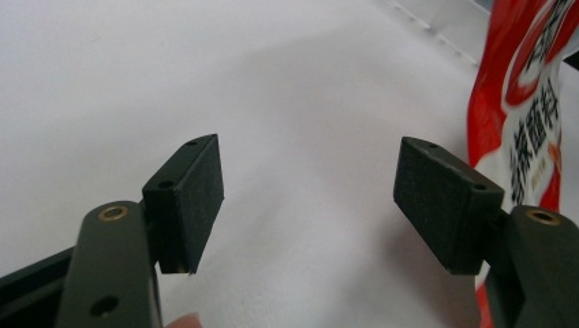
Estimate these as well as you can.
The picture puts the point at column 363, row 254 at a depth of 16.6 centimetres.
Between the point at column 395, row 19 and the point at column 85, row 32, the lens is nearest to the point at column 85, row 32.
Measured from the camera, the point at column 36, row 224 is 12.9 centimetres away.
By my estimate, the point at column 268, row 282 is 14.4 centimetres from the camera.
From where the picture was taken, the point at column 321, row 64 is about 26.3 centimetres away.
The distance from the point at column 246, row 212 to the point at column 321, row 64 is 16.1 centimetres.
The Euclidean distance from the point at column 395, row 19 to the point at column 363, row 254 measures 32.0 centimetres.
